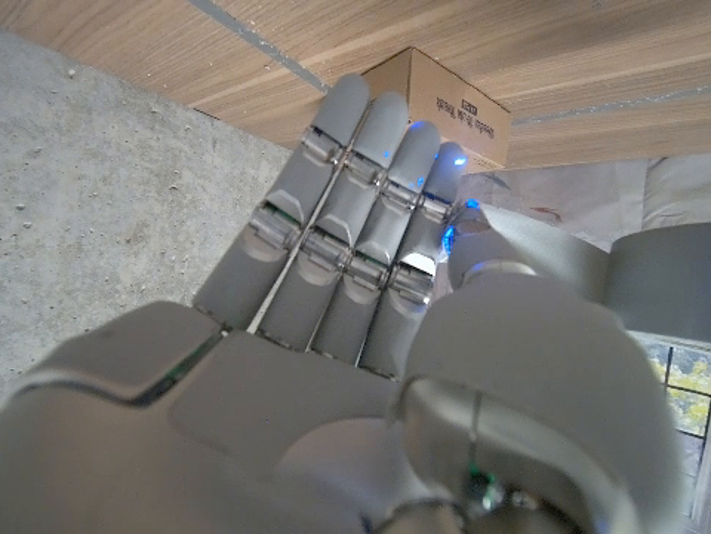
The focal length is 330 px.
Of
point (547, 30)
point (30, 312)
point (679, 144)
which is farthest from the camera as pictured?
point (679, 144)

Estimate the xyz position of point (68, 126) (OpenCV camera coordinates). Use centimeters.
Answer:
(-33.2, -14.9, 37.6)

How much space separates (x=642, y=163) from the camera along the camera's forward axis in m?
0.597

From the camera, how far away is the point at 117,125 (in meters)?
0.416

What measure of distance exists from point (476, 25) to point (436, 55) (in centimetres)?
5.0

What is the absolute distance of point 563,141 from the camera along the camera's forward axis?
1.759 ft

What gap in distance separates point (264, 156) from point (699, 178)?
73.4cm

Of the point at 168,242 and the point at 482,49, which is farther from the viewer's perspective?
the point at 168,242

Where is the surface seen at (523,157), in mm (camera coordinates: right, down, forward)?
(309, -185, 624)

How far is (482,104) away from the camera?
401 millimetres

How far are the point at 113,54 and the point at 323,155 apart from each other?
40.0 centimetres

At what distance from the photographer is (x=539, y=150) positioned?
22.89 inches

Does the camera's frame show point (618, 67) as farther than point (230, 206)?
No

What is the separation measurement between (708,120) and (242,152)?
665 mm

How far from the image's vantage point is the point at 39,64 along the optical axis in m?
0.353

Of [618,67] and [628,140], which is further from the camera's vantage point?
[628,140]

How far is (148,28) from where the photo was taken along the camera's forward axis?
31.6 centimetres

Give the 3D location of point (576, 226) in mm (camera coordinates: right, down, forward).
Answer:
(422, -71, 645)

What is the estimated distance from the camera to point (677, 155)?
1.850 ft

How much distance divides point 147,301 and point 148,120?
0.753 ft

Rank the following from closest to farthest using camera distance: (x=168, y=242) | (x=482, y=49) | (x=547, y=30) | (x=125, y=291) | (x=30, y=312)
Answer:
(x=547, y=30)
(x=482, y=49)
(x=30, y=312)
(x=125, y=291)
(x=168, y=242)

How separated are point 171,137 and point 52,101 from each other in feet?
0.426

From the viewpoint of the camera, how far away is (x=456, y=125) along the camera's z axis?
0.374 meters
